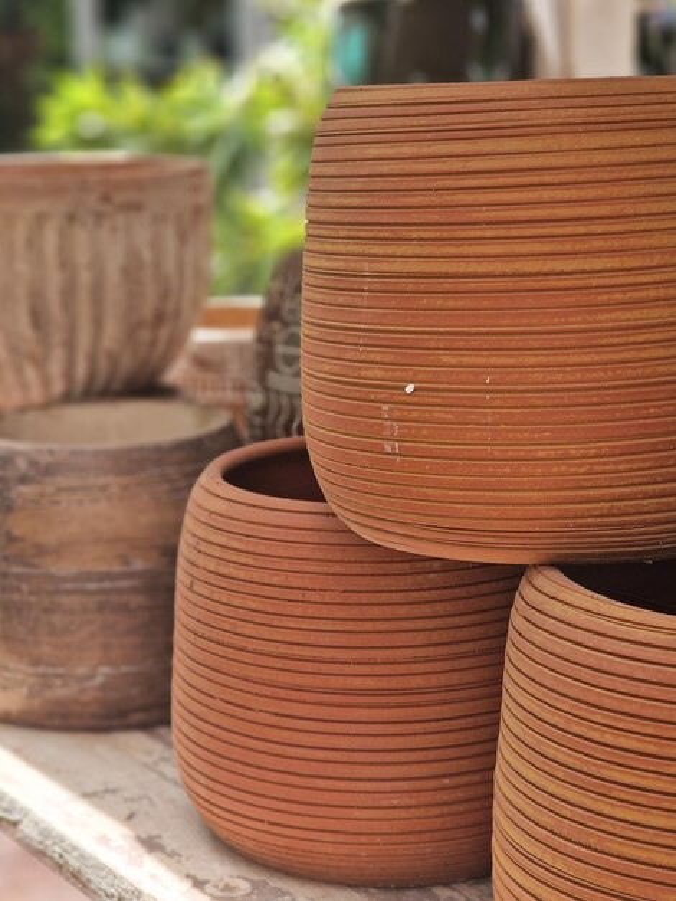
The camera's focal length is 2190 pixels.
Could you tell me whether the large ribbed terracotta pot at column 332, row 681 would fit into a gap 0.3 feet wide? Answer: Nope
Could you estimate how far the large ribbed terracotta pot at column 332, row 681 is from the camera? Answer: 4.9 feet
